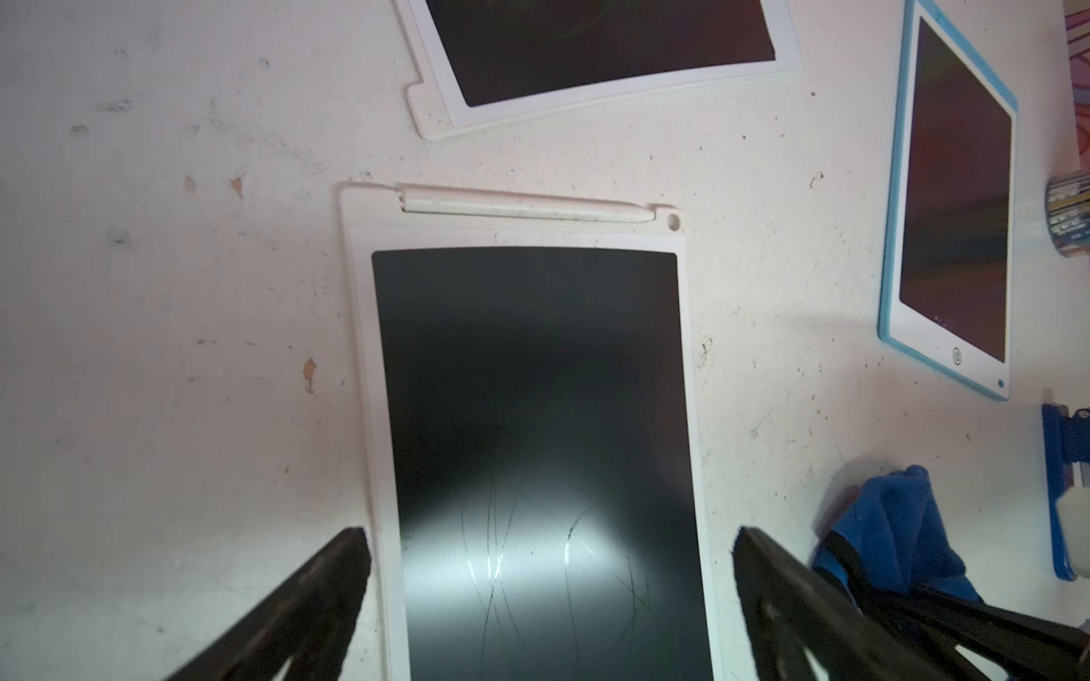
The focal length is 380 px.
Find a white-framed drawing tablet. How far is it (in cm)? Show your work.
Pixel: (531, 377)
Endpoints: (365, 447), (695, 418)
Apparent span = √((695 - 365)² + (447 - 418)²) = 331 px
Real span ≈ 15.0 cm
Depth = focal length × real span / apparent span = 380 × 15.0 / 331 = 17.2 cm
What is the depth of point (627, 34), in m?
0.193
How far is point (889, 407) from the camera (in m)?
0.264
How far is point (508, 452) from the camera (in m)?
0.156
